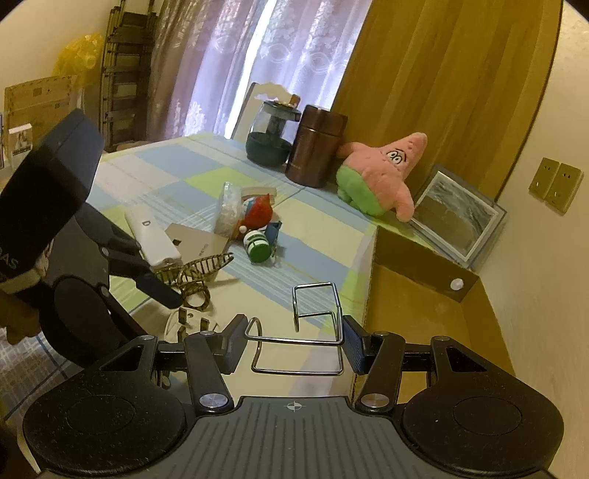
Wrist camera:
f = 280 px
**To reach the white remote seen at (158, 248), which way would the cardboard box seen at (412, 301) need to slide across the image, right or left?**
Left

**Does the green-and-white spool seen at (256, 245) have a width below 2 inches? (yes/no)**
Yes

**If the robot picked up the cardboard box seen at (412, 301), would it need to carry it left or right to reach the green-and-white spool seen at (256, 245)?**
Left

